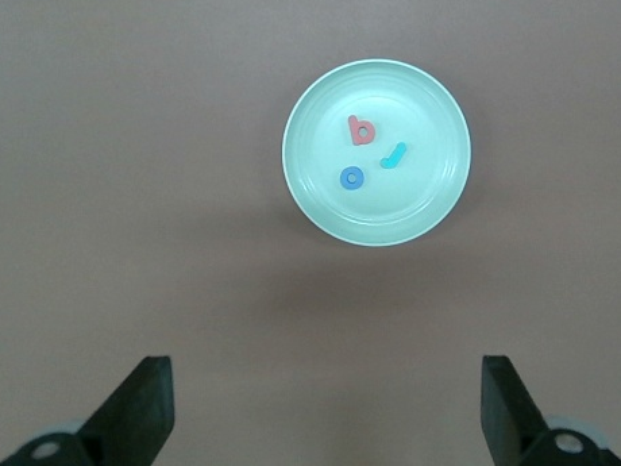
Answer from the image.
- Compute the up-down displacement of the plate at <377, 146> from the gripper's pointing axis in the end effector's frame.
[A] 5 cm down
[B] 5 cm up
- [B] 5 cm up
- Where's the plate at <377, 146> relative to the claw, left or right?
[A] right
[B] left
- [A] right
- How far to go forward till I'm level with the plate at <377, 146>?
[A] 20 cm
[B] 41 cm
[C] 10 cm
- [B] 41 cm
